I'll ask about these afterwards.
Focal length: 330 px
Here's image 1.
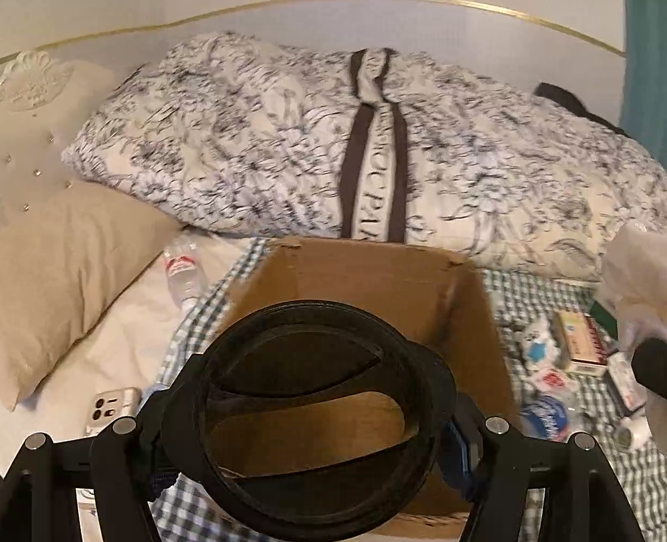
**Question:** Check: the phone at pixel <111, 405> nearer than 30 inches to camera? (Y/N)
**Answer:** Y.

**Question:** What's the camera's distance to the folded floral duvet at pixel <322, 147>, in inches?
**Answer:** Approx. 21.6 inches.

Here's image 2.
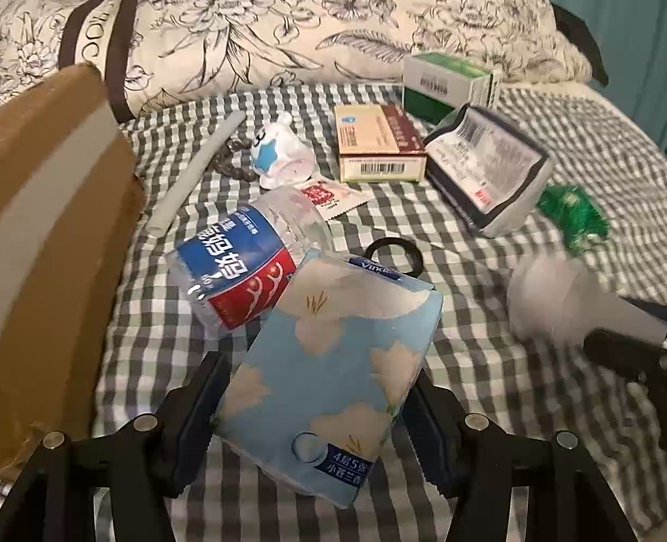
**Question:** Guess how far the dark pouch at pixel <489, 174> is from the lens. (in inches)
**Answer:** Approx. 9.4 inches.

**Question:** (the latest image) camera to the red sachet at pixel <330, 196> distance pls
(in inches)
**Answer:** Approx. 9.9 inches.

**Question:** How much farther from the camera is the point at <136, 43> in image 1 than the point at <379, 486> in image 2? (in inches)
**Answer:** 34.3 inches.

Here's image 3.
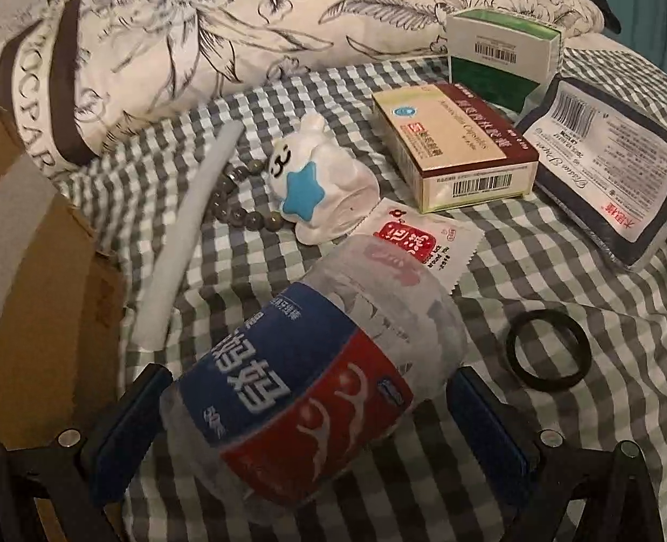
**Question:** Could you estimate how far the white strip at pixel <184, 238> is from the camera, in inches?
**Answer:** Approx. 7.3 inches.

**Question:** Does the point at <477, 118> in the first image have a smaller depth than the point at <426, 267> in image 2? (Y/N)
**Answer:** N.

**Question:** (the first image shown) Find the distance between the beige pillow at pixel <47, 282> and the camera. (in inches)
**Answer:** Approx. 14.3 inches.

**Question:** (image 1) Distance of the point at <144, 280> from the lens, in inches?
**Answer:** Approx. 20.4 inches.

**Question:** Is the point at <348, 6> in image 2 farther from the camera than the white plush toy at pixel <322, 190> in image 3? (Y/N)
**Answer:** Y.

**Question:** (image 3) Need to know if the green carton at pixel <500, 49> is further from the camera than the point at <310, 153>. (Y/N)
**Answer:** Y.

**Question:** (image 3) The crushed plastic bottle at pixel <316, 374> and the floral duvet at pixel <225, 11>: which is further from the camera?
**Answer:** The floral duvet.

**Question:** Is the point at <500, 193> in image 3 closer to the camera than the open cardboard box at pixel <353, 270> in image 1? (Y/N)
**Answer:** Y.

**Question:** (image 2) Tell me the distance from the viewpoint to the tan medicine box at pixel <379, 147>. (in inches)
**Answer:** Approx. 10.1 inches.

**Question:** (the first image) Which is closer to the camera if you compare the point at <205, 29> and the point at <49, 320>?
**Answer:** The point at <49, 320>.

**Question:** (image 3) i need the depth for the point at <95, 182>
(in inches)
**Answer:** Approx. 9.7 inches.

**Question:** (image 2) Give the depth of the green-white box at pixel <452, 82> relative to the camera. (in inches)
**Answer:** Approx. 11.2 inches.

